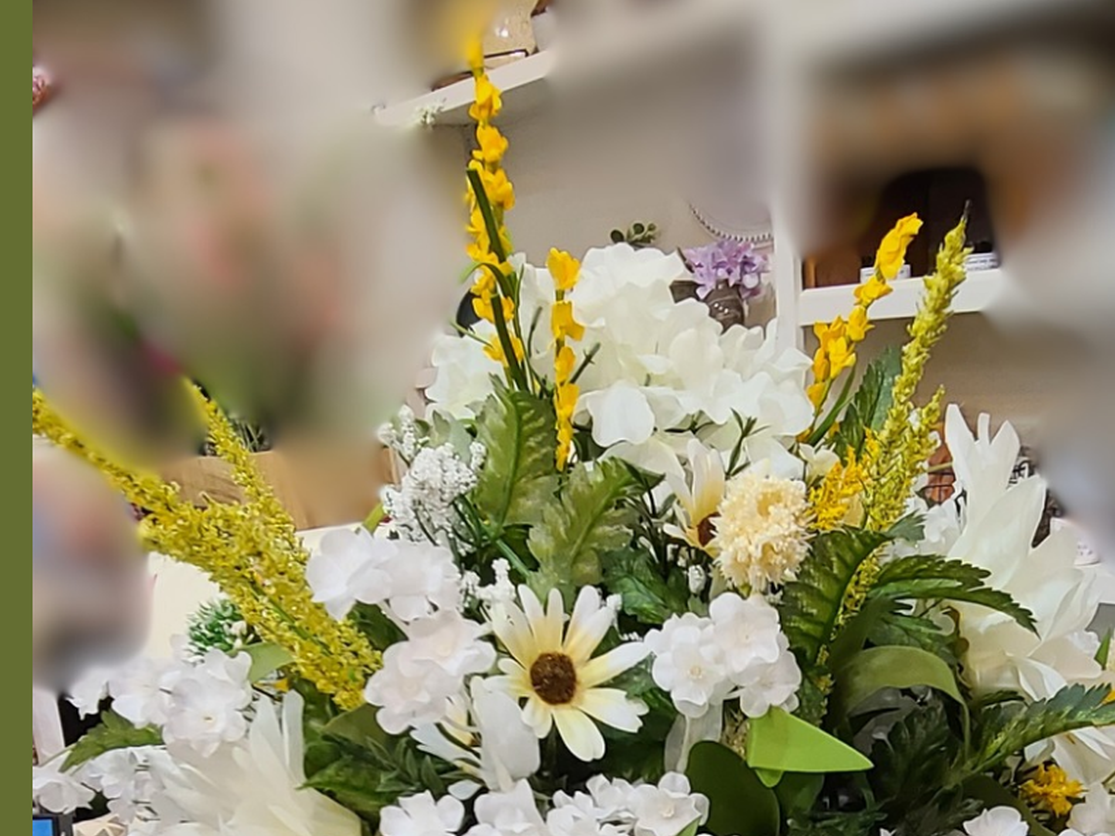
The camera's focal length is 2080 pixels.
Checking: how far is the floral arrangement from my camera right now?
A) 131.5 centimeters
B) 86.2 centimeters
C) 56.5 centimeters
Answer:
B
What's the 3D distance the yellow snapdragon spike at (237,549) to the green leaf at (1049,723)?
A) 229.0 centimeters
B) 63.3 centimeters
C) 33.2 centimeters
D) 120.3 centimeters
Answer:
C
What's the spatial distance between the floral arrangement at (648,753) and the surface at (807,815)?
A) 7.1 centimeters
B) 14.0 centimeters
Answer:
A
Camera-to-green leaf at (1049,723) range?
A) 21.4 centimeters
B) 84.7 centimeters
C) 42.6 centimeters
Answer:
B
